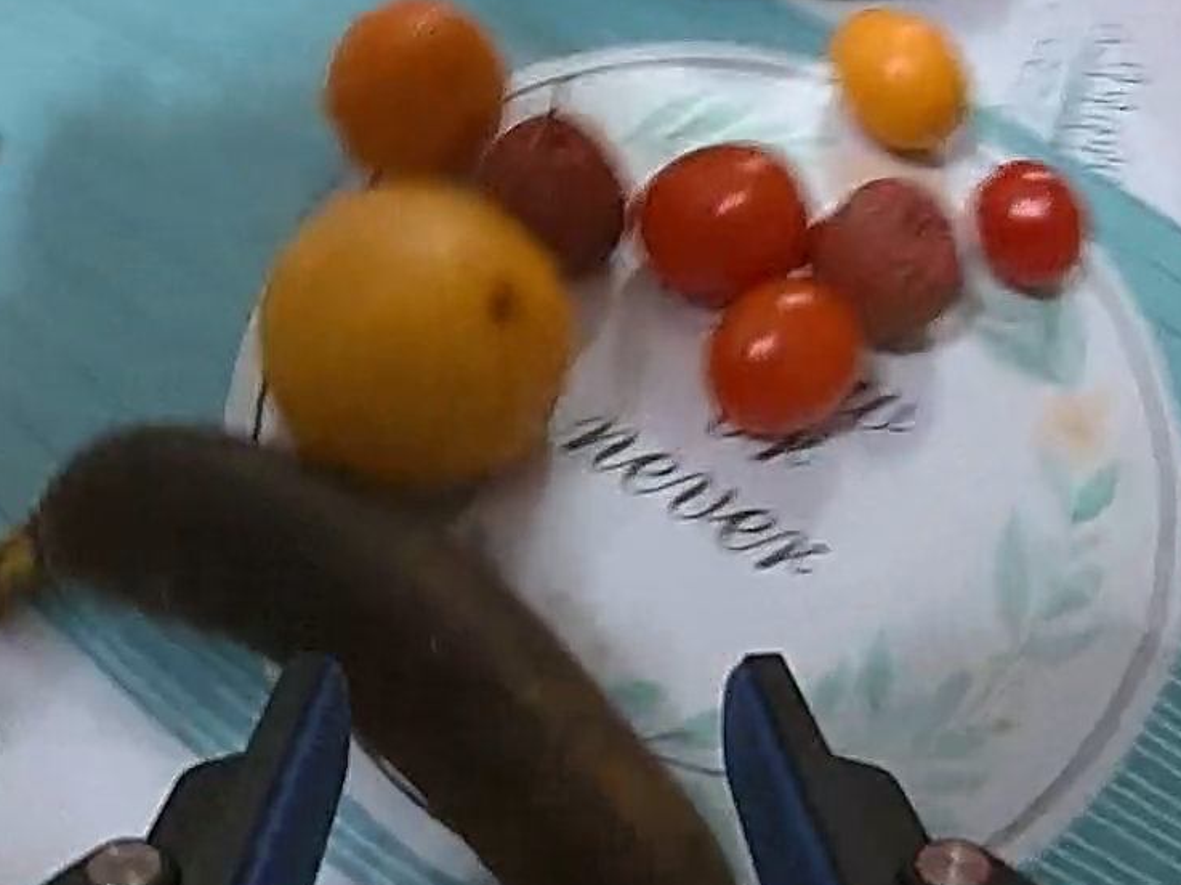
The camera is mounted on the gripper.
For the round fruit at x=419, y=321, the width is 5cm.
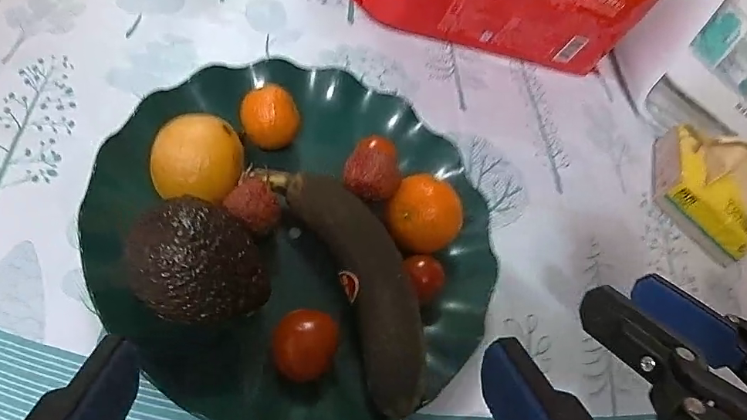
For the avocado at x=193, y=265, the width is 6cm.
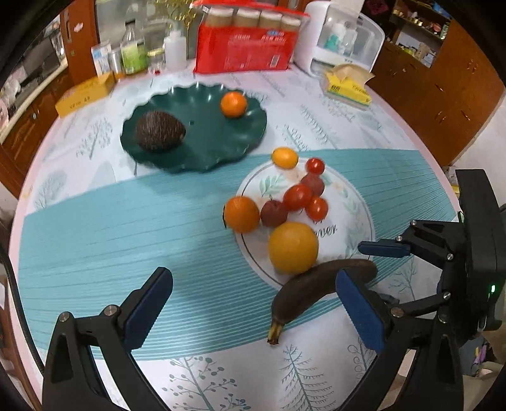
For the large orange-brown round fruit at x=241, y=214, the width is 4cm.
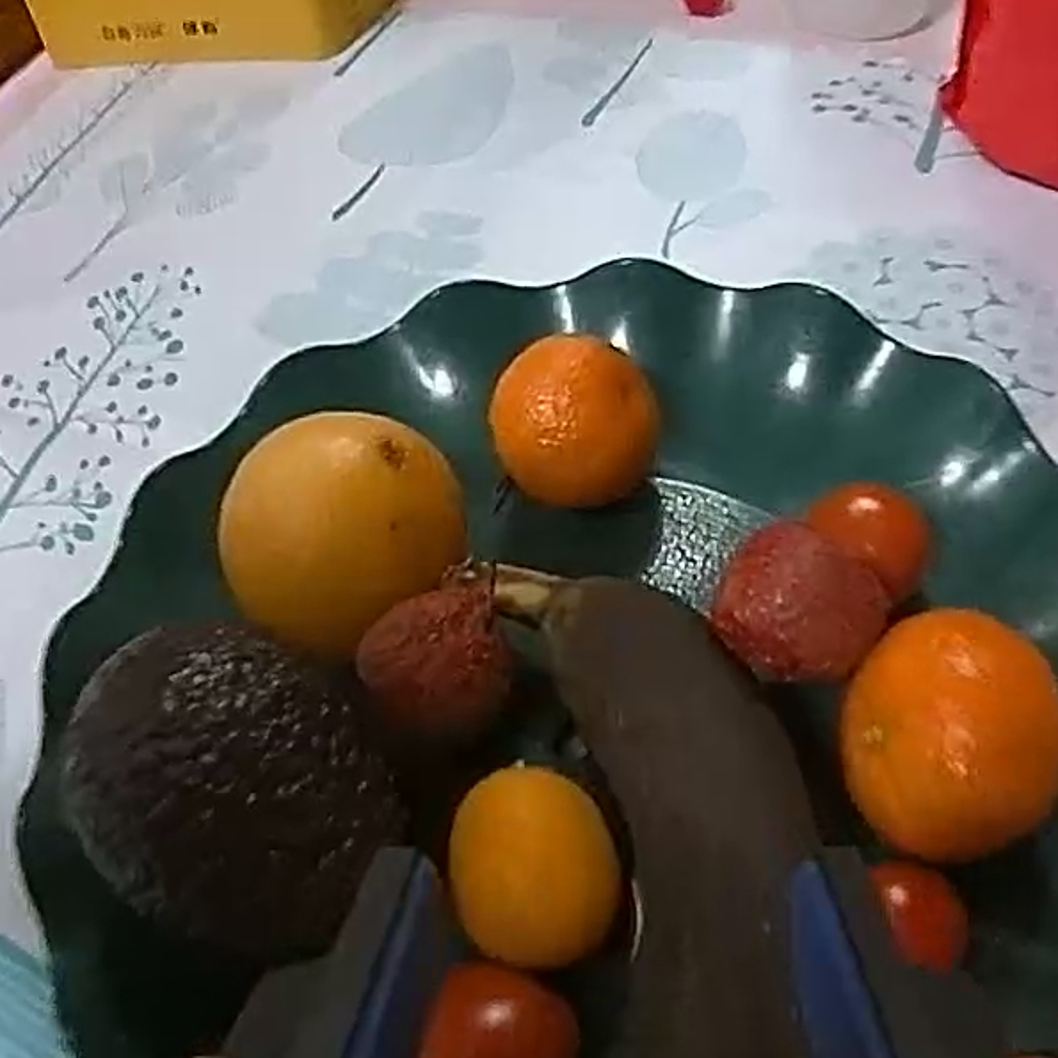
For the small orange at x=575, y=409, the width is 4cm.
